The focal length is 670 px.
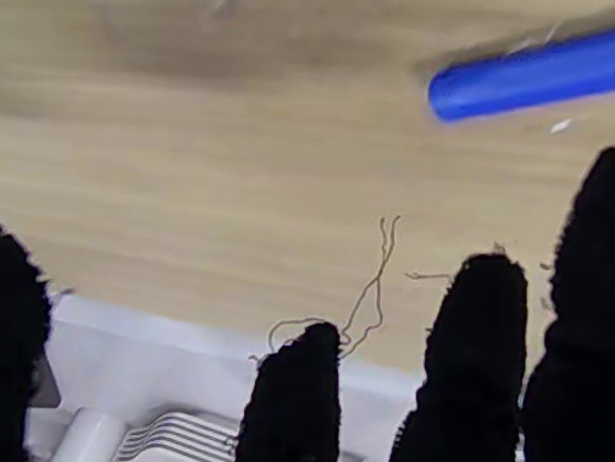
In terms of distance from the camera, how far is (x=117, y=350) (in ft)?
2.177

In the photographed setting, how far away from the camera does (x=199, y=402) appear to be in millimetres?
601

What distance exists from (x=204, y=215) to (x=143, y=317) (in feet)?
1.132

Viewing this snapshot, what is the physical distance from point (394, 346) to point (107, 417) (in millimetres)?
313

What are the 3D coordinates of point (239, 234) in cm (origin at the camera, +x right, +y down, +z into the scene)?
(-3.4, 0.2, 35.7)

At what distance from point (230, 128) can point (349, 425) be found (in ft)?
1.102

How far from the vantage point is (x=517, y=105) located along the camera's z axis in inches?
6.65

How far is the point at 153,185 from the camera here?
331mm

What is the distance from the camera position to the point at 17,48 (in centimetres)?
25.4

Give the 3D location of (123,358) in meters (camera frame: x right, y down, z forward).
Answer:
(-0.172, 0.122, 0.657)

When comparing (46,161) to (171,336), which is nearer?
(46,161)

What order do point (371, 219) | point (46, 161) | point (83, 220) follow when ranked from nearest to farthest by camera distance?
point (371, 219), point (46, 161), point (83, 220)

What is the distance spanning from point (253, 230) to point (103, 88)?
0.360 ft

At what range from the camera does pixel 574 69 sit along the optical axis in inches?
5.97

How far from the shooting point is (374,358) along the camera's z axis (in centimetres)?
50.7

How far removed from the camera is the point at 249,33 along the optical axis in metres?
0.199

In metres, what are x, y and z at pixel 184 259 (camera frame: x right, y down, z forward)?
(-0.075, 0.018, 0.431)

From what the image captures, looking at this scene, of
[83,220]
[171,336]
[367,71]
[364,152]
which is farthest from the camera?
[171,336]

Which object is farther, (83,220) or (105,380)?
(105,380)

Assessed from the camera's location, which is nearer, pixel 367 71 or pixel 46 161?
pixel 367 71

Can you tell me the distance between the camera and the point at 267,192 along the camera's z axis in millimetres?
296

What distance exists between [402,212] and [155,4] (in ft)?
0.400
